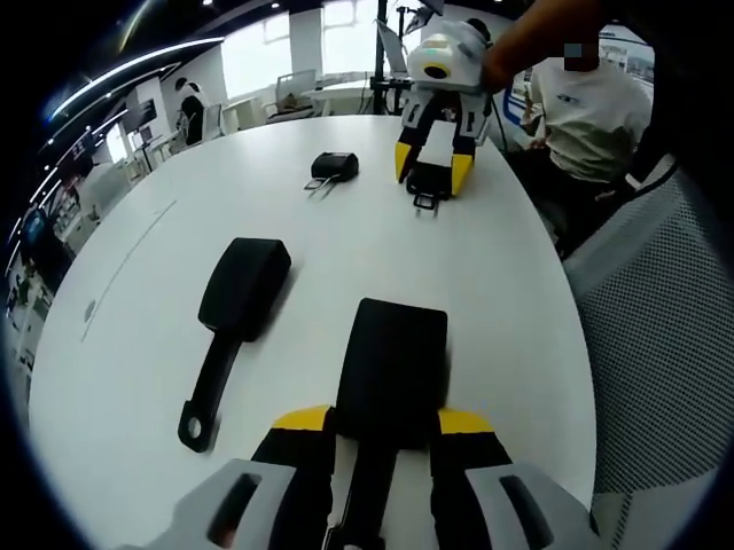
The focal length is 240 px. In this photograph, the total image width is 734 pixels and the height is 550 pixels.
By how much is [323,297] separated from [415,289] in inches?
2.57

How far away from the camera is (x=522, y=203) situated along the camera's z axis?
254 mm

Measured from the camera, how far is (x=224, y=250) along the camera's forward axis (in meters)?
0.20

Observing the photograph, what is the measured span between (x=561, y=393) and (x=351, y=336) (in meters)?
0.14

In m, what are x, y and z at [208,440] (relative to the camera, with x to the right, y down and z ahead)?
(-0.105, 0.090, 0.102)

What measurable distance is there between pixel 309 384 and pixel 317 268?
0.298 ft

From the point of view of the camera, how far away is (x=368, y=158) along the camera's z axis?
12.44 inches

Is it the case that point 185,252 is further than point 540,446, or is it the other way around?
point 185,252

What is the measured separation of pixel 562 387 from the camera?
0.12 metres

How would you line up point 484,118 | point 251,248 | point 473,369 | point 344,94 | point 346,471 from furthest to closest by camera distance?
1. point 344,94
2. point 484,118
3. point 251,248
4. point 473,369
5. point 346,471

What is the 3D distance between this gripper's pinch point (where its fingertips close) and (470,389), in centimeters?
5.3

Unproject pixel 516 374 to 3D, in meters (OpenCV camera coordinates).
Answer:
(0.090, 0.051, 0.132)

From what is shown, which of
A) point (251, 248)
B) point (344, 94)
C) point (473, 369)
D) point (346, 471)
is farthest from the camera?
point (344, 94)

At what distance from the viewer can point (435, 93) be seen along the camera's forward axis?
0.676 ft

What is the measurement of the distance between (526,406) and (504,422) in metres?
0.02

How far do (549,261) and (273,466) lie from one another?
0.26 m

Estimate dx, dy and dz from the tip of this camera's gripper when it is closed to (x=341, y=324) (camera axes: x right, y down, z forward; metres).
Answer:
(-0.027, -0.039, 0.040)

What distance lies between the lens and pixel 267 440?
72 millimetres

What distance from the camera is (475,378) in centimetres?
13.2

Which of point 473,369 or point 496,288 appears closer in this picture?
point 473,369

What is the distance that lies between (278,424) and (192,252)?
22.4cm

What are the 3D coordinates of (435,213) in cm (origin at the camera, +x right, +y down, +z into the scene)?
(5.8, -8.2, 22.9)

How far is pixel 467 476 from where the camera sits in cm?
5.4

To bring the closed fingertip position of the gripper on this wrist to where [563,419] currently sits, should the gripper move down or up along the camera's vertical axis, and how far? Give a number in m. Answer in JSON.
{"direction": "down", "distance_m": 0.024}

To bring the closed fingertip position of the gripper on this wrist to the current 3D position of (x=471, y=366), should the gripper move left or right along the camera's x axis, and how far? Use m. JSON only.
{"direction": "right", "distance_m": 0.055}

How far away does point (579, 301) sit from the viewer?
175 mm

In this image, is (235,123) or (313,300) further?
(235,123)
